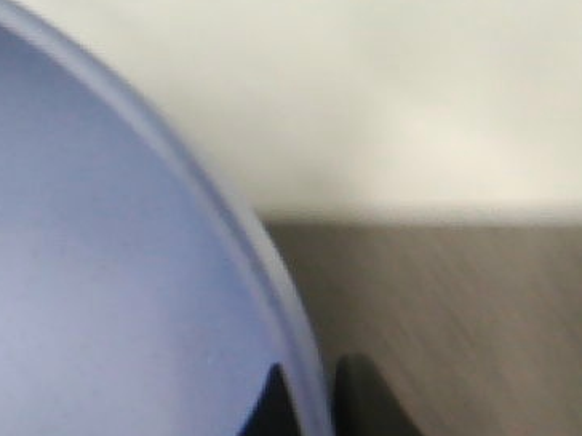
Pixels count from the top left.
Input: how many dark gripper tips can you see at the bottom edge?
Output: two
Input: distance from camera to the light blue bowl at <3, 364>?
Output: 17.0 centimeters.
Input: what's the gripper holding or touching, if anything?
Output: Its dark tips are on either side of the rim of a light blue round item, but it's too blurry to tell if they're gripping it.
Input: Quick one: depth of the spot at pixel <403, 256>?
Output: 42.8 centimeters.
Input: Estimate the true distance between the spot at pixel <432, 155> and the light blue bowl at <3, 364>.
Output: 30.5 centimeters.
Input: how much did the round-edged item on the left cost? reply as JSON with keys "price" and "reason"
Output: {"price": null, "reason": "can't tell the price from a photo"}
